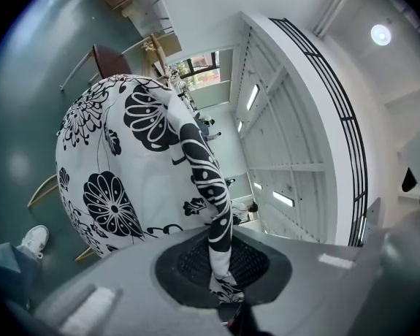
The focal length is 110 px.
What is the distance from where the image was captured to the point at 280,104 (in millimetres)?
2107

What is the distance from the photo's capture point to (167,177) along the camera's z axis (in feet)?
0.377

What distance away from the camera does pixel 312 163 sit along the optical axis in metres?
1.637

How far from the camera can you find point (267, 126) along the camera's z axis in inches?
121.25

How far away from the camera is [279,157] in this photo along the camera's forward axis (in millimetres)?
2900

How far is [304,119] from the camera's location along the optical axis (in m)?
1.533

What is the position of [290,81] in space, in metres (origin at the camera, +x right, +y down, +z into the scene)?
(1.502, -1.690, 1.500)

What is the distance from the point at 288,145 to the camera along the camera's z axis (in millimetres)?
2318

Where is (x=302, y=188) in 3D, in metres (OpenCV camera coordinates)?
(2.176, 0.458, 2.081)

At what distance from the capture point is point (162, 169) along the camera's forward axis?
115 mm

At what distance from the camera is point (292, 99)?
1.665 metres

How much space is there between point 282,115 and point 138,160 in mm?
2994

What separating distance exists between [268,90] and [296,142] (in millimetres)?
1355

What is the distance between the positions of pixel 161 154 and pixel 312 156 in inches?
97.62

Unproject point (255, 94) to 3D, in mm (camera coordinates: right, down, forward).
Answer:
(1164, -1955, 2485)
